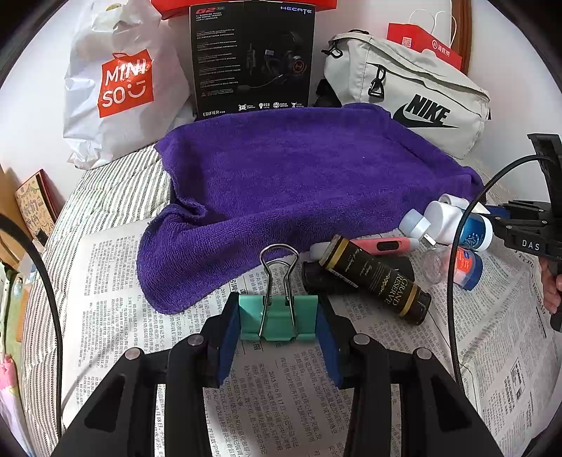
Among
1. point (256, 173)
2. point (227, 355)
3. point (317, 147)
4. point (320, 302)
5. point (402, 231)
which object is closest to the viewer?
point (227, 355)

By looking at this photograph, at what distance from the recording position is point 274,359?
10.4cm

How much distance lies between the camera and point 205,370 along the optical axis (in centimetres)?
6.2

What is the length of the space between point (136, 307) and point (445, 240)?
24.5cm

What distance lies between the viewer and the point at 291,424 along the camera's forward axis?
0.257 feet

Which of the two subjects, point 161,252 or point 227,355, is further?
point 161,252

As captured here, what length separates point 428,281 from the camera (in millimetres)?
134

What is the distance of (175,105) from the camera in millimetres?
265

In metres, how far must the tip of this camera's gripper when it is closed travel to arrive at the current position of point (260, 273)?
0.021

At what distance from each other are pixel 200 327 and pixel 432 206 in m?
0.199

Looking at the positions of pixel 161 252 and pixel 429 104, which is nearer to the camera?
pixel 161 252

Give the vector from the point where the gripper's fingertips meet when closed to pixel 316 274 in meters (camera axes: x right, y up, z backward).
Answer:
(0.023, 0.017, 0.003)

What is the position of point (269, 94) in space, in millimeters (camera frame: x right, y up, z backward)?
(-14, 271, -321)

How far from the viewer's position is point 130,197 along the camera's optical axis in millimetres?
195

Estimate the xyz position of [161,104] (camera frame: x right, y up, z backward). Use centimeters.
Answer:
(-17.2, 20.6, -23.5)

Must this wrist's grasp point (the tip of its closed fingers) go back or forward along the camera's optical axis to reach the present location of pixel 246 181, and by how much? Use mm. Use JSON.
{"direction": "forward", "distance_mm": 65}

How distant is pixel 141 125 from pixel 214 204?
8.40 inches

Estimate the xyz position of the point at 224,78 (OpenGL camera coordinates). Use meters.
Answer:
(-0.090, 0.279, -0.276)

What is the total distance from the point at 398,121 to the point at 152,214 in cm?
40.8

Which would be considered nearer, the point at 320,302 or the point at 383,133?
the point at 320,302

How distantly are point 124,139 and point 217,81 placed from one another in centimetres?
18.0

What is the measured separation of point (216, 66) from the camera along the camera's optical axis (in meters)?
0.255

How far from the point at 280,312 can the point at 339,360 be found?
0.045 meters

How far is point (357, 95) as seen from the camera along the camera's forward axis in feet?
0.984

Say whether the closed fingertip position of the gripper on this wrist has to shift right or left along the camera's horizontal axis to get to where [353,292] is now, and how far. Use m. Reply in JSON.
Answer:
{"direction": "right", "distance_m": 0.047}

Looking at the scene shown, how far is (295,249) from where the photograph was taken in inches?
5.31

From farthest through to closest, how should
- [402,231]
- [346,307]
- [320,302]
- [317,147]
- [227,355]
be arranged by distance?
[317,147] → [402,231] → [346,307] → [320,302] → [227,355]
